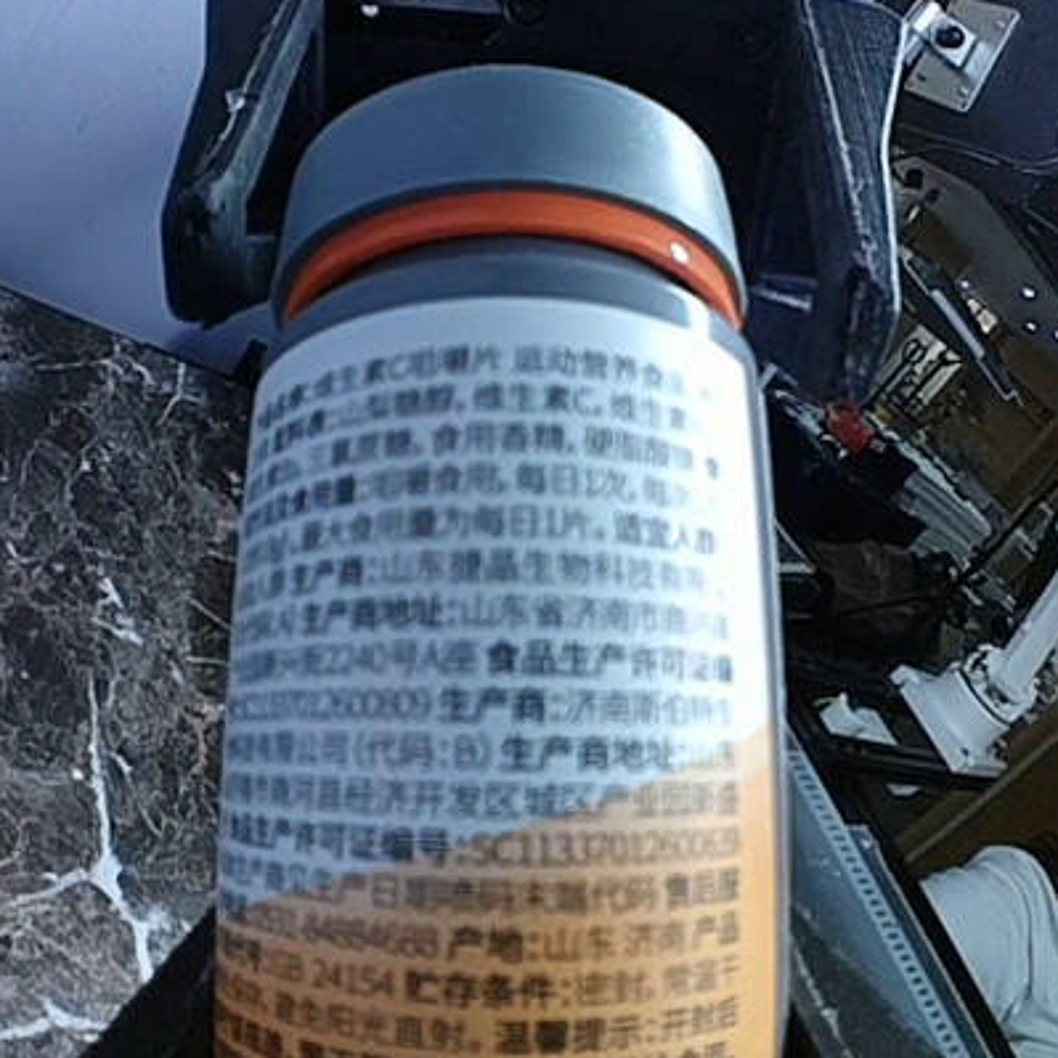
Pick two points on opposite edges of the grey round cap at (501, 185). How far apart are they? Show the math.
Real size ≈ 4.3 cm
Opposite edges: (290, 196), (719, 174)
Size in the image = √((719 − 290)² + (196 − 174)²) = 430 px
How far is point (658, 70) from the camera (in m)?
0.151
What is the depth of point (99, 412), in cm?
54.1
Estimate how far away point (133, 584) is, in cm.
45.0
